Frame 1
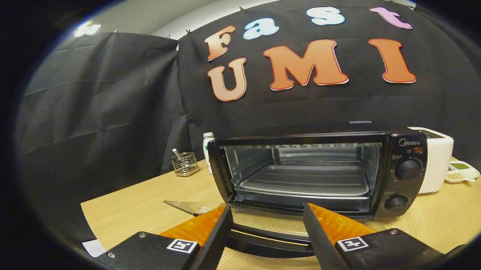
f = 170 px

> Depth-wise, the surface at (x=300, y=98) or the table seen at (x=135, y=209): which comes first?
The table seen at (x=135, y=209).
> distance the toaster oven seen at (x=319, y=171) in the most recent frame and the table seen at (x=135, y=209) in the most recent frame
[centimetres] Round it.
54cm.
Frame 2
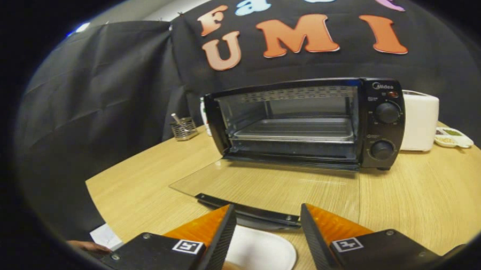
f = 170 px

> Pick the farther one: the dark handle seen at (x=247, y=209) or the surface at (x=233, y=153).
The surface at (x=233, y=153).
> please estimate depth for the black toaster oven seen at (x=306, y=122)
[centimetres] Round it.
39cm.
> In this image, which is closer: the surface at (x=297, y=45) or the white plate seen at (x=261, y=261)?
The white plate seen at (x=261, y=261).
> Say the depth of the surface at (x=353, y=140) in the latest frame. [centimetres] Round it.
24cm.
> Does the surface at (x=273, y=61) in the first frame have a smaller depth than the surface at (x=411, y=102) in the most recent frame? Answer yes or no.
No.
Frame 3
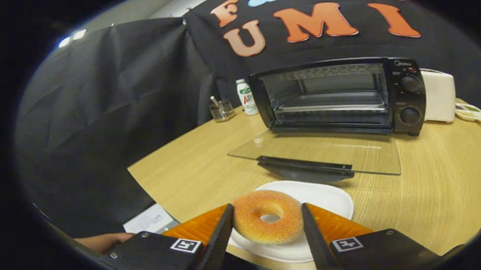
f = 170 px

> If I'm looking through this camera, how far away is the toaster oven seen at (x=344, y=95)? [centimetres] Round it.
38cm.
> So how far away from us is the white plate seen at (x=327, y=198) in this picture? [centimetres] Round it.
19cm.
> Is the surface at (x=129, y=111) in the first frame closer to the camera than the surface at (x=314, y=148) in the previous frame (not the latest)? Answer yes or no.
No.
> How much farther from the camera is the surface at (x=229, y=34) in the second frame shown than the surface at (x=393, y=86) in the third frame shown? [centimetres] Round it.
65cm.
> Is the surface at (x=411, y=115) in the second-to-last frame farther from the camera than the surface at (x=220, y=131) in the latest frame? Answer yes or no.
No.
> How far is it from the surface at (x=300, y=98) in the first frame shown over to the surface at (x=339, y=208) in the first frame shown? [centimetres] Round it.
65cm.
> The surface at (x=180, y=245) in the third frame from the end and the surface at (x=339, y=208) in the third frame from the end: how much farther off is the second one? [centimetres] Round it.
15cm.
